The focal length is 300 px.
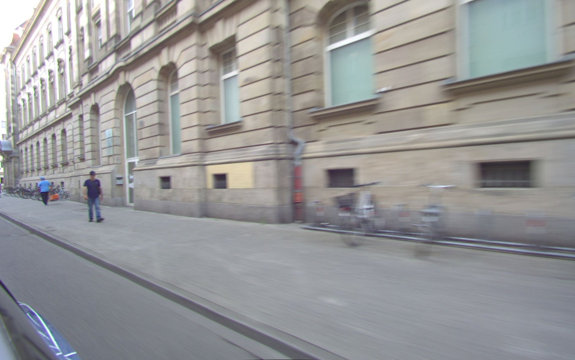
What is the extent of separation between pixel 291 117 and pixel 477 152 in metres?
4.80

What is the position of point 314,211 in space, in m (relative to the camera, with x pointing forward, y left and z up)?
(7.98, -0.84, -0.84)

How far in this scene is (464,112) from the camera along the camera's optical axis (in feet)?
19.6

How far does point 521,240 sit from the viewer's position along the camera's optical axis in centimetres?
515

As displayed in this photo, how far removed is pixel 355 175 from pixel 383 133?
122 centimetres

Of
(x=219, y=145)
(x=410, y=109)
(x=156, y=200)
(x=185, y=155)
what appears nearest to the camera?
(x=410, y=109)

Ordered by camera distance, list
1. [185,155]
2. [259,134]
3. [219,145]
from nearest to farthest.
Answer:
[259,134]
[219,145]
[185,155]

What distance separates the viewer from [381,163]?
6789 mm

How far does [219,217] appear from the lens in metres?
9.73

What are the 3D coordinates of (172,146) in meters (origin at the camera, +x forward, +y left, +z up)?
(12.60, 4.64, 1.32)

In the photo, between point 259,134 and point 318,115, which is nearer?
point 318,115

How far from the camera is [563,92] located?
16.5 ft

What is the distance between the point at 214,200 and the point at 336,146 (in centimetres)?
450

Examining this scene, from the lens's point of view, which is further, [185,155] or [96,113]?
[96,113]

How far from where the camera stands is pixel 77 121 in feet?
66.8

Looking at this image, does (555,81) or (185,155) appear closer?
(555,81)

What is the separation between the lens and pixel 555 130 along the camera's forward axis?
16.0ft

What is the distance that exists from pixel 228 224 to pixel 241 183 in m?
1.25

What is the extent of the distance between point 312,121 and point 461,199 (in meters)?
4.16

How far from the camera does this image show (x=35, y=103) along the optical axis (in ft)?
105

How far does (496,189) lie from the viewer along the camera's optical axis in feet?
17.7

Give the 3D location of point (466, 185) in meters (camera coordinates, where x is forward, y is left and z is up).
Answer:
(5.70, -3.50, -0.13)

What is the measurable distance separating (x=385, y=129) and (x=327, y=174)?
179cm
